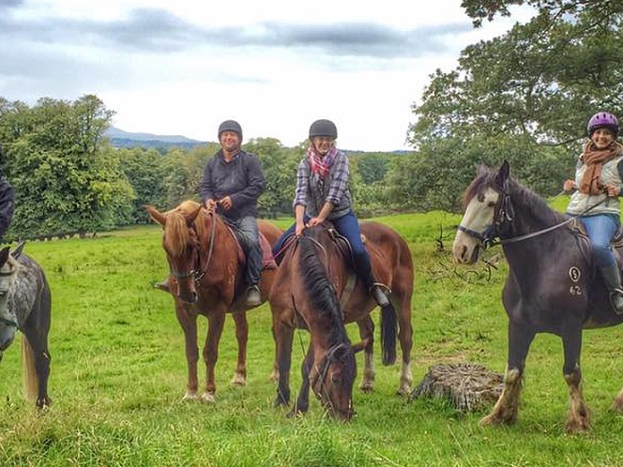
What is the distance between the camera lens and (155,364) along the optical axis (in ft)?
38.2

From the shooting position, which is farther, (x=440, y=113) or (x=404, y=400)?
(x=440, y=113)

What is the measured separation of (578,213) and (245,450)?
5052 millimetres

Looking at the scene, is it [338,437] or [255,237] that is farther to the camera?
[255,237]

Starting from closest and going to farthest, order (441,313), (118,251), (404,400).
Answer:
(404,400)
(441,313)
(118,251)

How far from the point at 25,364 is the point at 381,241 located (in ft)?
17.5

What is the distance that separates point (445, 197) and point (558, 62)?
8070 mm

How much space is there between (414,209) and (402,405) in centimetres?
2115

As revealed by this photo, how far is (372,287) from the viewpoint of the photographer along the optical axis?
8286mm

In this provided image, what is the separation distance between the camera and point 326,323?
675cm

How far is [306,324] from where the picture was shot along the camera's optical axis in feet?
24.6

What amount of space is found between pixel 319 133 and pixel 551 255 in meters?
3.15

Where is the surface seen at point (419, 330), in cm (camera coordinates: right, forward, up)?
(236, 1429, -215)

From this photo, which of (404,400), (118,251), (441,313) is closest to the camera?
(404,400)

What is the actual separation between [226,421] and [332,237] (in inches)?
103

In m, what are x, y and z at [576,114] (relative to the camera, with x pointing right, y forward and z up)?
(7.53, 19.08, 3.41)

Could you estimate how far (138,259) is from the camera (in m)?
24.4

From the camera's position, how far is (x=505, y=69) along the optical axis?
62.5 feet

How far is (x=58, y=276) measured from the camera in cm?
2113

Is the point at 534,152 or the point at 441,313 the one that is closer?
the point at 441,313

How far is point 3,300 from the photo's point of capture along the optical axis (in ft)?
19.8

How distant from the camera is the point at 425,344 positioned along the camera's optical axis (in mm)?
13025

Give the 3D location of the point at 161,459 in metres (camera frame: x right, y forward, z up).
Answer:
(-1.13, 4.65, -1.70)
